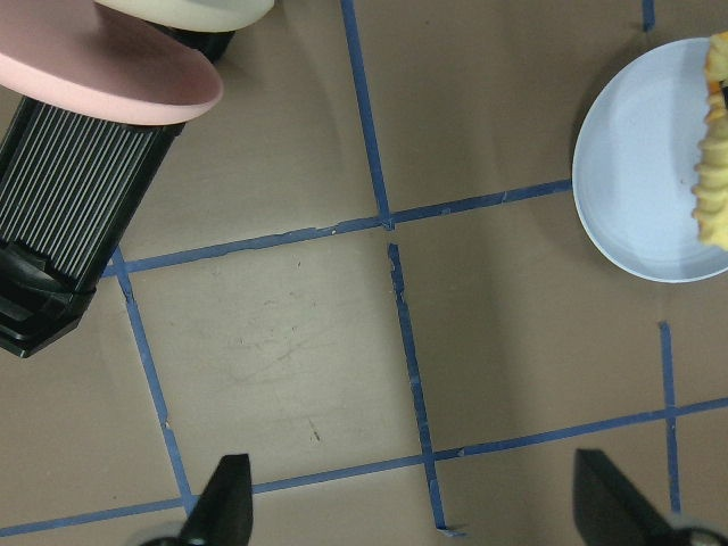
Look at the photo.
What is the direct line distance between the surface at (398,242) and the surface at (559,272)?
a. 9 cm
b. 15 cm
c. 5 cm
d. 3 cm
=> b. 15 cm
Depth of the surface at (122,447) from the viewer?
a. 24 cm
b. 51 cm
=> b. 51 cm
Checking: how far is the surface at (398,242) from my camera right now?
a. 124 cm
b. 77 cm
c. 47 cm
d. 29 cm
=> c. 47 cm
